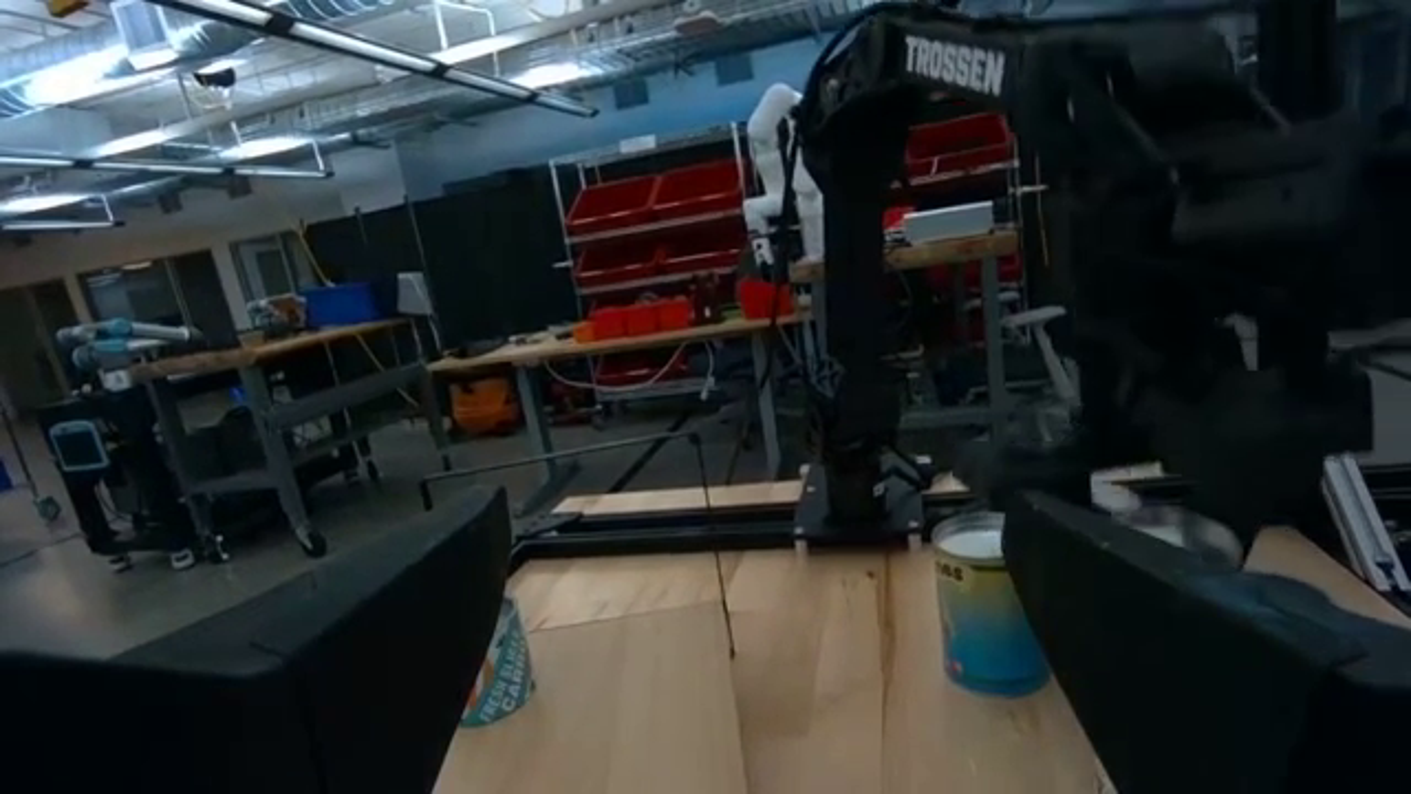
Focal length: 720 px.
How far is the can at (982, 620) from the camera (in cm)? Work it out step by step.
Physical span ≈ 11.4 cm
Opposite edges: (953, 519), (1004, 695)
Span in the image = √((1004 − 953)² + (695 − 519)²) = 183 px
Depth = focal length × physical span ÷ span in the image = 720 × 11.4 ÷ 183 = 44.9 cm
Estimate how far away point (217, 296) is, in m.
4.94
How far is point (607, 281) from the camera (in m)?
3.64
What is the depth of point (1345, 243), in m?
0.24
